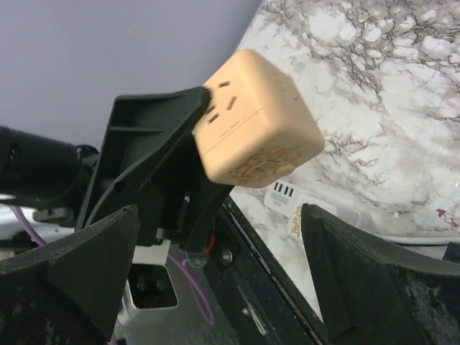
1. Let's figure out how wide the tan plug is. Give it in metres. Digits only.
0.068
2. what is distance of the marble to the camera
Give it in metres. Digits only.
0.401
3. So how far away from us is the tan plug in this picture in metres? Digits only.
0.135
